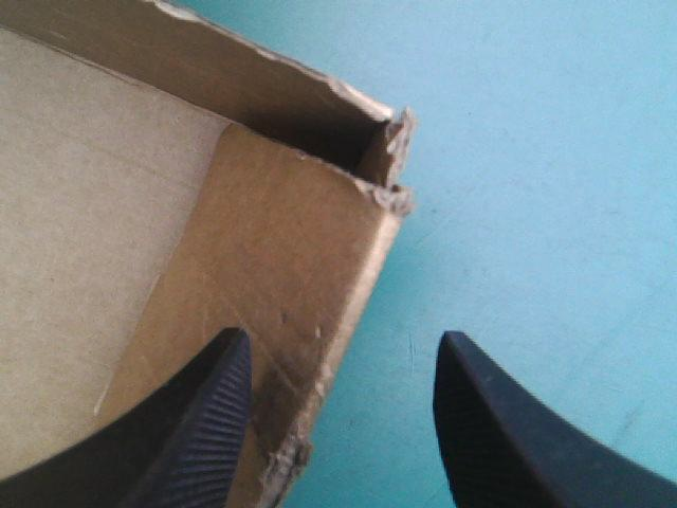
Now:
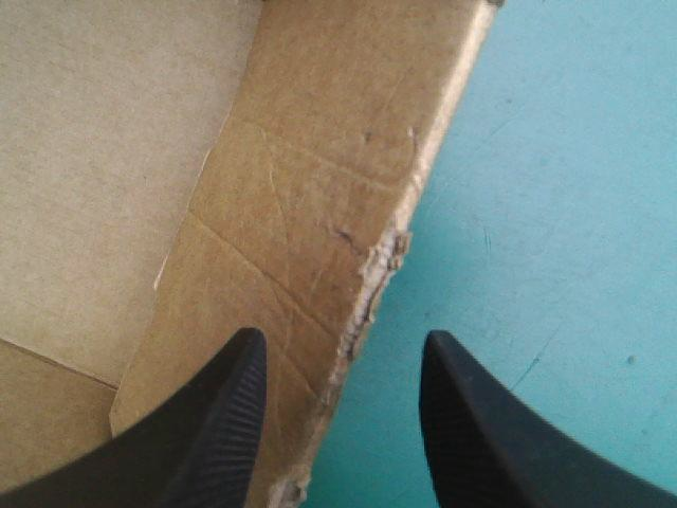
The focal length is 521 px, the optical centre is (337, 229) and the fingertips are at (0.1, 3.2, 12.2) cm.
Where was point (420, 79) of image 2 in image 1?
[330, 276]
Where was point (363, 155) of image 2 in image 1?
[278, 337]
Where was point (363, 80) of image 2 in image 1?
[287, 254]
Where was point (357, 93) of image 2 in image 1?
[281, 265]
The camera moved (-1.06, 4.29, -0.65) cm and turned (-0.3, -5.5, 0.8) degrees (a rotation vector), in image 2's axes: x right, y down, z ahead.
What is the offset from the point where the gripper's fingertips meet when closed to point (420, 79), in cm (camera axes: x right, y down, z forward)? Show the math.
Match in image 1: (330, 276)
Lens distortion: small
Corrected for the turn = (330, 276) rotated by (0.3, 5.5, -0.8) degrees = (381, 273)
Shift in y = 273 − 79 = 194 px
Pixels from centre = 273 − 229 = 44 px
Depth = (focal length × move down − pixels from centre × move ahead) / shift = (521 × 4.29 − 44 × (-0.65)) / 194 = (2235.09 − (-28.6)) / 194 = 2263.69 / 194 = 11.7 cm
Right of the camera = (x − centre x) × depth / focal length = (420 − 337) × 11.7 / 521 = 1.9 cm
Down from the camera = (y − centre y) × depth / focal length = (79 − 229) × 11.7 / 521 = -3.4 cm
From the fingertips = (right, down, depth) − fingertips = (1.9, -3.4, 11.7) − (0.1, 3.2, 12.2) = (1.8, -6.6, -0.5) cm
If I closed now, would that point be between the fingertips? no
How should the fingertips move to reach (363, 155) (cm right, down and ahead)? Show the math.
Match in image 1: (278, 337)
Lens distortion: small
Corrected for the turn = (278, 337) rotated by (0.3, 5.5, -0.8) degrees = (330, 334)
Shift in y = 334 − 155 = 179 px
Pixels from centre = 334 − 229 = 105 px
Depth = (focal length × move down − pixels from centre × move ahead) / shift = (521 × 4.29 − 105 × (-0.65)) / 179 = (2235.09 − (-68.25)) / 179 = 2303.34 / 179 = 12.9 cm
Right of the camera = (x − centre x) × depth / focal length = (363 − 337) × 12.9 / 521 = 0.6 cm
Down from the camera = (y − centre y) × depth / focal length = (155 − 229) × 12.9 / 521 = -1.8 cm
From the fingertips = (right, down, depth) − fingertips = (0.6, -1.8, 12.9) − (0.1, 3.2, 12.2) = (0.5, -5.0, 0.7) cm
If I closed now, would that point be between the fingertips? no
